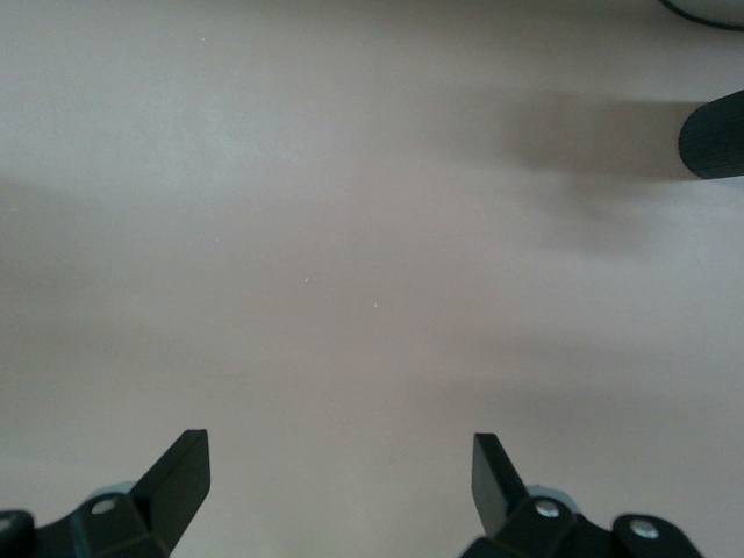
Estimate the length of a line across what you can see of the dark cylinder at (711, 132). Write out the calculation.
Actual size ≈ 8.6 cm
Edges: (711, 102), (711, 178)
Size in the image = 178 - 102 = 76 px
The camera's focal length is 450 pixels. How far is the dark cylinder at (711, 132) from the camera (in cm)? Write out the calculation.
Distance from the camera = focal length × actual size / size in the image = 450 × 8.6 / 76 = 50.9 cm
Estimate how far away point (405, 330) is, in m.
0.612
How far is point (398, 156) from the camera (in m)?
0.579
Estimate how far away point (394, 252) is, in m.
0.597
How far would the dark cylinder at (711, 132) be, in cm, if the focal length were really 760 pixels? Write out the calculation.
Distance from the camera = focal length × actual size / size in the image = 760 × 8.6 / 76 = 86.0 cm
